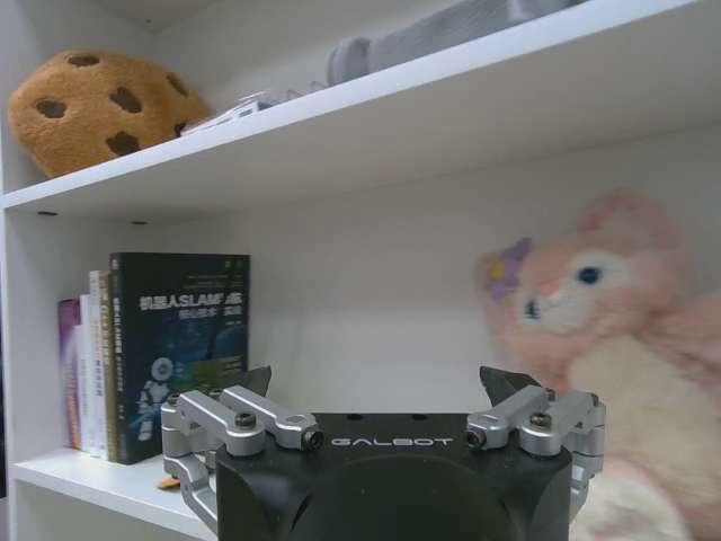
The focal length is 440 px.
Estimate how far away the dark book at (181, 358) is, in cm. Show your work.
Real size ≈ 18.3 cm
Edge pixels: (115, 358), (246, 359)
Size in the image = √((246 - 115)² + (359 - 358)²) = 131 px
Depth = focal length · real size / size in the image = 440 · 18.3 / 131 = 61.5 cm
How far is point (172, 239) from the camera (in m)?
0.756
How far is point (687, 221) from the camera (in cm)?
40.2
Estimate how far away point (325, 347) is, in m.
0.602
